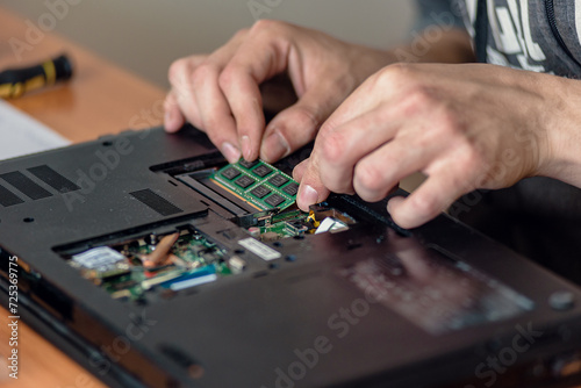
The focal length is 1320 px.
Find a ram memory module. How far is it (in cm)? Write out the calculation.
Location: (258, 184)
Endpoints: (216, 171), (295, 195)
Size in the image = √((295 − 216)² + (195 − 171)²) = 83 px
Actual size ≈ 4.6 cm
Depth = focal length × actual size / size in the image = 1320 × 4.6 / 83 = 73.2 cm
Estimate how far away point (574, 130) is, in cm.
70.8
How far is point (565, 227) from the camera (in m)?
0.862
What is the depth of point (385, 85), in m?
0.681
